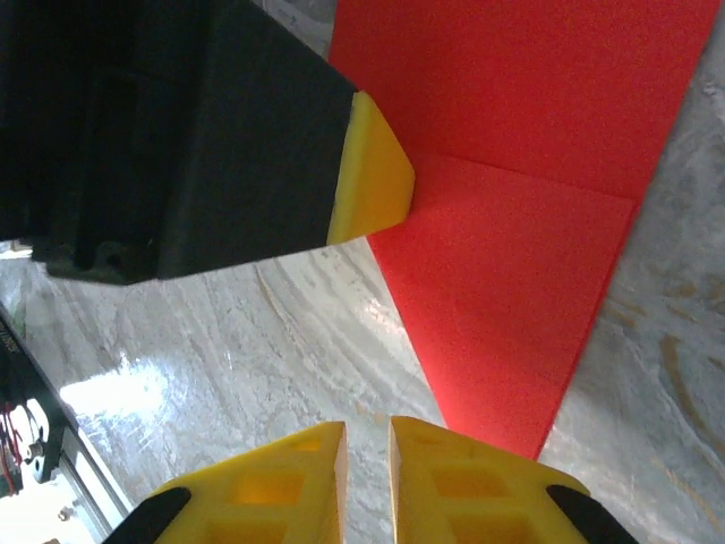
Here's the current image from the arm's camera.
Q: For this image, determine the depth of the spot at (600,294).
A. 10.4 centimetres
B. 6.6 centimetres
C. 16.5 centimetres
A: A
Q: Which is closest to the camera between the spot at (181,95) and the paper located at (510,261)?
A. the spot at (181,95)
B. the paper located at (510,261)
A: A
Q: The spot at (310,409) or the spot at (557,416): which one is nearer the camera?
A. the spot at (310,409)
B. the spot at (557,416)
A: B
